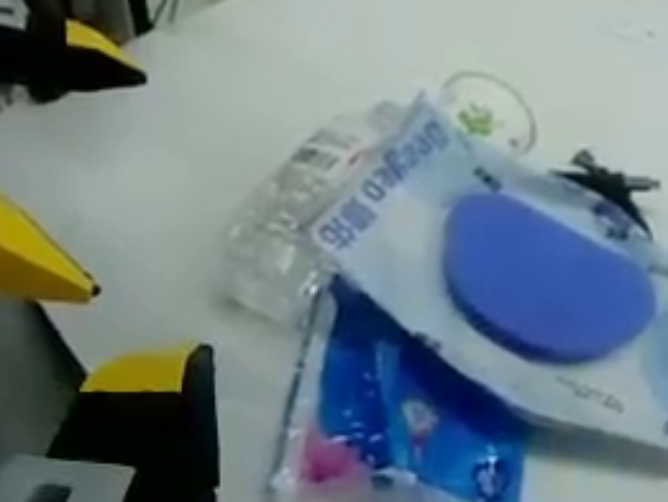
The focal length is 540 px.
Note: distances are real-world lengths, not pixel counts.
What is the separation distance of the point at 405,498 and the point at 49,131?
0.449m

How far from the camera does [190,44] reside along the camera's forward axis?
0.567m

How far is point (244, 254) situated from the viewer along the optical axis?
0.975ft

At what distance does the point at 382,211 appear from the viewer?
26.5cm

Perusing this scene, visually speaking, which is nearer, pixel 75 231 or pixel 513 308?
pixel 513 308

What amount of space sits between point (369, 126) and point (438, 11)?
32.6 cm

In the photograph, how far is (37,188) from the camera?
40.4cm

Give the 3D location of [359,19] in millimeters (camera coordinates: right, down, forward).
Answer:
(22, -258, 574)

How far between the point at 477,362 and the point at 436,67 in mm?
330

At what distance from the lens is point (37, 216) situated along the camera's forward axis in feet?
1.241

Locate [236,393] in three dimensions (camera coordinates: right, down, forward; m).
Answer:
(-0.051, 0.071, 0.263)

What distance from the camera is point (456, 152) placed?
0.280 meters

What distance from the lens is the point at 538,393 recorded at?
0.213m

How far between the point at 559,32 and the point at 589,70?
0.094 meters

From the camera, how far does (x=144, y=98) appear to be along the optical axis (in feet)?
1.602

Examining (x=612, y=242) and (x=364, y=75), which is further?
(x=364, y=75)

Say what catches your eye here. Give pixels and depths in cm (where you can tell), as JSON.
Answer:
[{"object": "blue pouch", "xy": [395, 421], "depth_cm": 20.3}, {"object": "blue disc", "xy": [543, 280], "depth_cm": 23.9}, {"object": "small black clip", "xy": [602, 188]}]
